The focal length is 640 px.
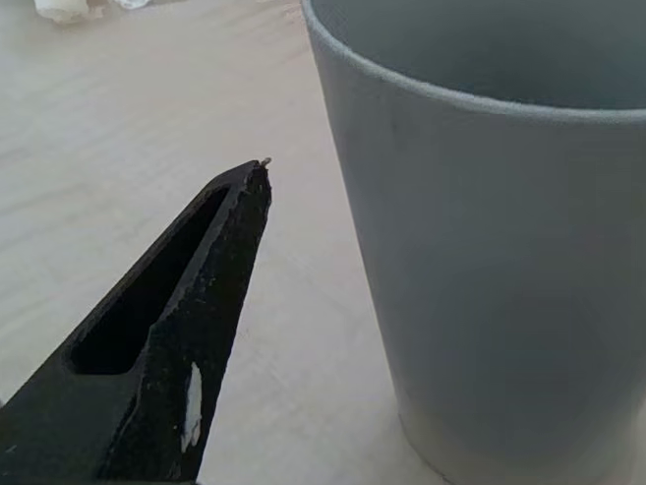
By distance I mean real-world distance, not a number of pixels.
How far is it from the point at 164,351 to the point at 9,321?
14.1cm

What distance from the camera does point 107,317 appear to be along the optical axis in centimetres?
9.2

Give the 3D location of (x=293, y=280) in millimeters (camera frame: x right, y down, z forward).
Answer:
(-8, 12, 204)

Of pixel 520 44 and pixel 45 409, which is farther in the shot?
pixel 520 44

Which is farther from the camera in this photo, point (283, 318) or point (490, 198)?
point (283, 318)

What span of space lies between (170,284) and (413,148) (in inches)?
1.76

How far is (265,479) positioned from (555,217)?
0.357 ft

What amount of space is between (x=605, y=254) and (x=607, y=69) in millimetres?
55

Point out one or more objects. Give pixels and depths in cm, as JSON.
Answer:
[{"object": "grey-blue cup", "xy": [542, 259], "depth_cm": 8.0}]

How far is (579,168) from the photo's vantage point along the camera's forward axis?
67 mm

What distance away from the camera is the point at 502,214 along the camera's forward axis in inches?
2.99

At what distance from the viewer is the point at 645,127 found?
0.206 feet

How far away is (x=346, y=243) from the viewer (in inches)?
8.40

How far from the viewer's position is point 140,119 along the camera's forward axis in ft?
0.943

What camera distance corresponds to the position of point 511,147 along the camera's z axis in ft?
0.223

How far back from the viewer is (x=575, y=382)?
0.334 ft

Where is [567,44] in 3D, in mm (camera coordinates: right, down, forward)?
(48, -39, 118)

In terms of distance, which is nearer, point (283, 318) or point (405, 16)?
point (405, 16)
